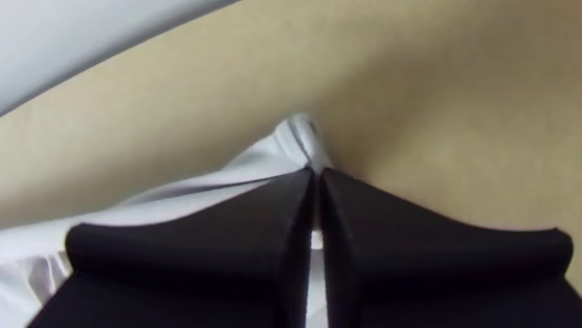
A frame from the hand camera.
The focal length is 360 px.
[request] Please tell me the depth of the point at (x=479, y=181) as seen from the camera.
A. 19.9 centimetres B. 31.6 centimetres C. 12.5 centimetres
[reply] C. 12.5 centimetres
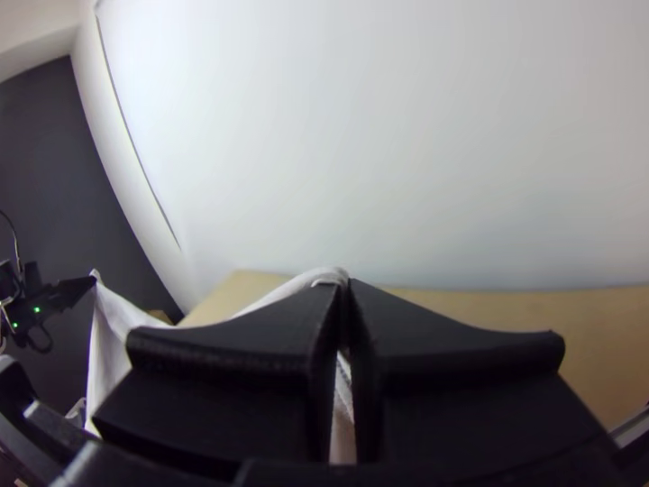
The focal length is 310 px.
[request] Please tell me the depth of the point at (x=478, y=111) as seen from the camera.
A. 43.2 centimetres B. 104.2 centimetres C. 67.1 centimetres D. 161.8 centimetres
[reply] A. 43.2 centimetres
